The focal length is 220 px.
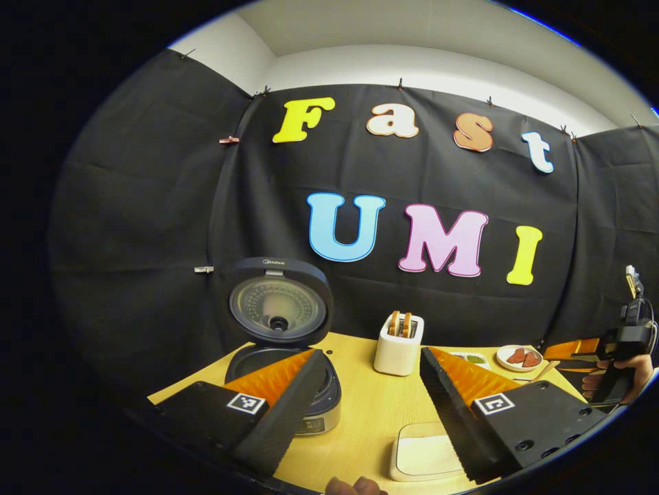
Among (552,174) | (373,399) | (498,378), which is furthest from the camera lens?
(552,174)

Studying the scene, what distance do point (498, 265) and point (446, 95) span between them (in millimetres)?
1019

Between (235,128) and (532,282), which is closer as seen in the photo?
(532,282)

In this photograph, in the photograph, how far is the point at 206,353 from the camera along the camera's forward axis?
36.02 inches

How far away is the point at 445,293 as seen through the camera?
2.684ft

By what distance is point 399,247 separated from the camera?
868 mm

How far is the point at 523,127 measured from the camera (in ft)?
2.105

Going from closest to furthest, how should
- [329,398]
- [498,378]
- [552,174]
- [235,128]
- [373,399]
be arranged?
[498,378]
[329,398]
[373,399]
[552,174]
[235,128]

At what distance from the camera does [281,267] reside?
381mm

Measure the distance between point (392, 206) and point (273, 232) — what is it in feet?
1.793

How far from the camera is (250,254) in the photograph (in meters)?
1.054

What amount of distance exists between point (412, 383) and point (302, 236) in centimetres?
78.2

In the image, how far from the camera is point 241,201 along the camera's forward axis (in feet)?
3.461

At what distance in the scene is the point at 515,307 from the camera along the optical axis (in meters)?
0.720

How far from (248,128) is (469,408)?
141.6 cm

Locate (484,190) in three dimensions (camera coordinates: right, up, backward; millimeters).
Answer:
(641, 284, -745)

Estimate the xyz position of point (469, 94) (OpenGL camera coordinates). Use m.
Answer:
(0.680, 0.974, -0.745)

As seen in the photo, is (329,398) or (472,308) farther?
(472,308)

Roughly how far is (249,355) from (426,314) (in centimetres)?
73.9

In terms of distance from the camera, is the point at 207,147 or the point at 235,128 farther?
the point at 235,128

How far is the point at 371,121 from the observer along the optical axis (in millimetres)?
897

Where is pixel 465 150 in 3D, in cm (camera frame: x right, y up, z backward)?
(57.7, 50.3, -76.6)

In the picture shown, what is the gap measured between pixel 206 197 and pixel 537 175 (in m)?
1.614
